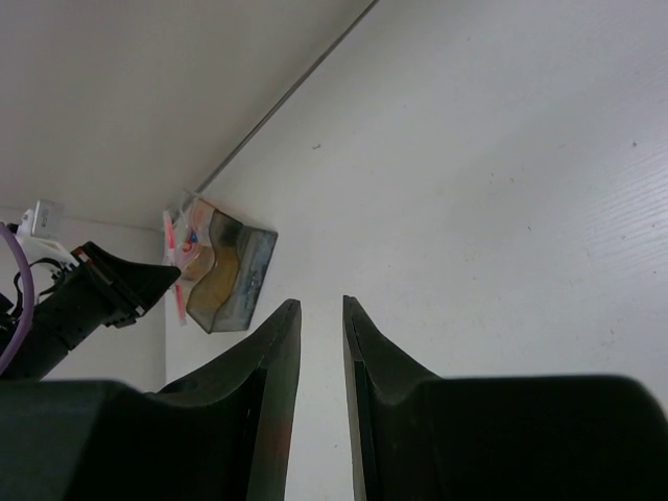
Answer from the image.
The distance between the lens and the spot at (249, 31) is 0.530 m.
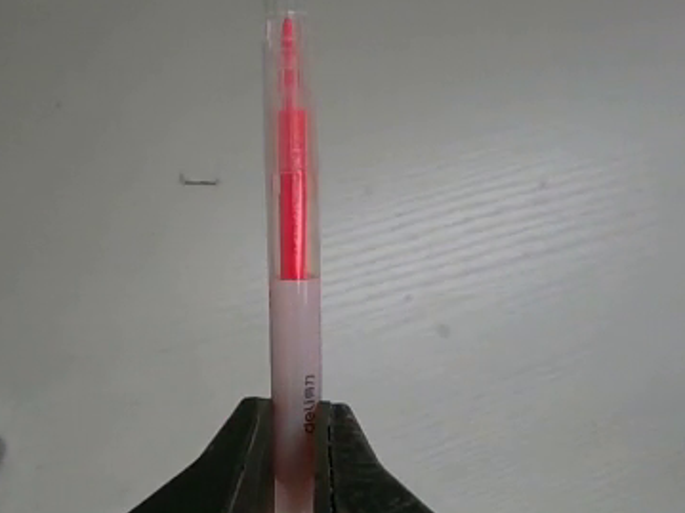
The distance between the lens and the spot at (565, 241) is 0.318 m.
